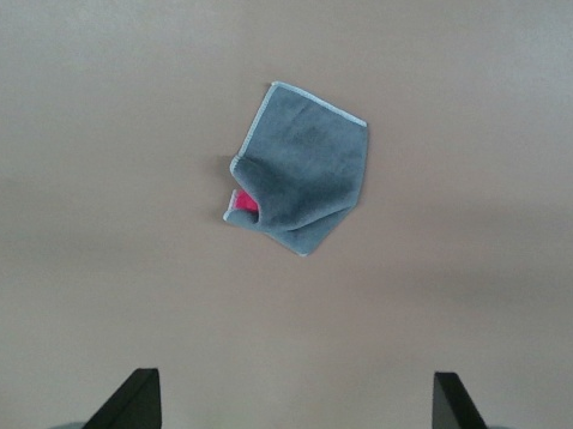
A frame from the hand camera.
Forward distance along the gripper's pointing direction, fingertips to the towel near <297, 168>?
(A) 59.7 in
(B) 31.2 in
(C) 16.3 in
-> C
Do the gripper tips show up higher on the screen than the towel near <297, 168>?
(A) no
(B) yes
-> A
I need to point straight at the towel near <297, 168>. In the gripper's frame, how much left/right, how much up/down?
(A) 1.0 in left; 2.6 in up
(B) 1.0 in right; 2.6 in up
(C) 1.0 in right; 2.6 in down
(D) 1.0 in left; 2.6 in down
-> A
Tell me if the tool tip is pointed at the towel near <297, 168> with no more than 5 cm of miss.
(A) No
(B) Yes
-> A
